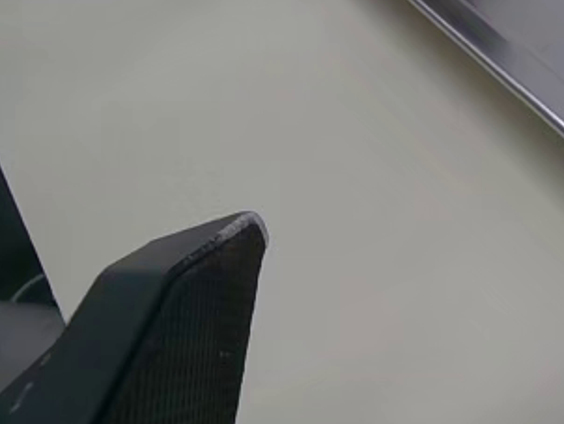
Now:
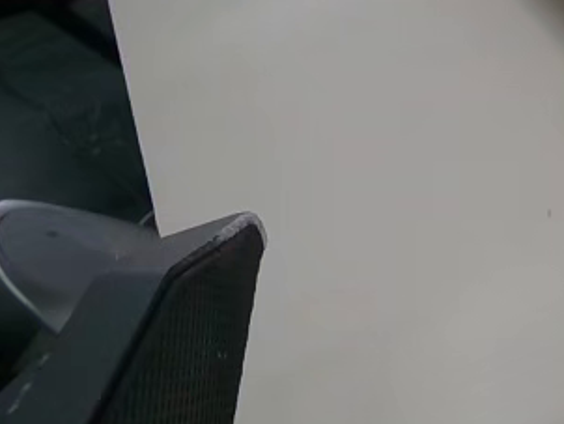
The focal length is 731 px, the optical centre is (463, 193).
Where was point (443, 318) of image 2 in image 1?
[357, 344]
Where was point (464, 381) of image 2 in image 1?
[385, 399]
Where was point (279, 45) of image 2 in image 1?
[155, 105]
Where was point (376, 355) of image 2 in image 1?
[299, 389]
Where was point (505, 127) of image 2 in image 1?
[388, 158]
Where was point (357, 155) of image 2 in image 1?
[251, 203]
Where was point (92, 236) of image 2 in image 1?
out of view
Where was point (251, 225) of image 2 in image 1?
on the gripper
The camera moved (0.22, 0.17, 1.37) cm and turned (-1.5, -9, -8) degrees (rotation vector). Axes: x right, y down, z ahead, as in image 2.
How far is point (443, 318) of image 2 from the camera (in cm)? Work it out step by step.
Match in image 1: (357, 344)
Lens distortion: small
Corrected for the turn = (357, 344) rotated by (1.5, 9, 8) degrees = (454, 314)
Shift in x = 454 - 443 = 11 px
Pixels from centre = 454 - 463 = -9 px
Depth = (focal length · move right - pixels from centre · move ahead) / shift = (731 · 0.22 - (-9) · 1.37) / 11 = (160.82 - (-12.33)) / 11 = 173.15 / 11 = 15.7 cm
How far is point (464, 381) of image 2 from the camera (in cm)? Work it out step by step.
Match in image 1: (385, 399)
Lens distortion: small
Corrected for the turn = (385, 399) rotated by (1.5, 9, 8) degrees = (474, 372)
Shift in x = 474 - 464 = 10 px
Pixels from centre = 474 - 463 = 11 px
Depth = (focal length · move right - pixels from centre · move ahead) / shift = (731 · 0.22 - 11 · 1.37) / 10 = (160.82 - 15.07) / 10 = 145.75 / 10 = 14.6 cm
